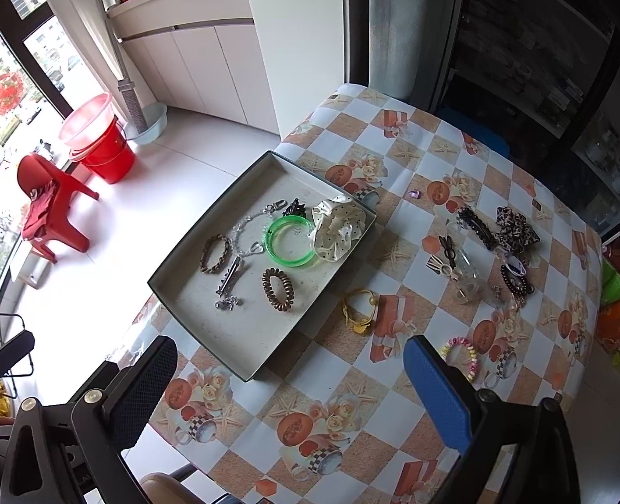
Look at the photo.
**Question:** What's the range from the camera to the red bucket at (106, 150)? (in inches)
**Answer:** 41.1

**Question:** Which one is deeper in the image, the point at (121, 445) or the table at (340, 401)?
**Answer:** table at (340, 401)

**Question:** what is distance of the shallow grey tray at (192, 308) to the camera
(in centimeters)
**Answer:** 36.3

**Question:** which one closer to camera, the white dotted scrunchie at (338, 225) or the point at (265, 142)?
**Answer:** white dotted scrunchie at (338, 225)

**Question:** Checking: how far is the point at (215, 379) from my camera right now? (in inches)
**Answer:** 12.9

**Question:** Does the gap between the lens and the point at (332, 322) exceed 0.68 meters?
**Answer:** no

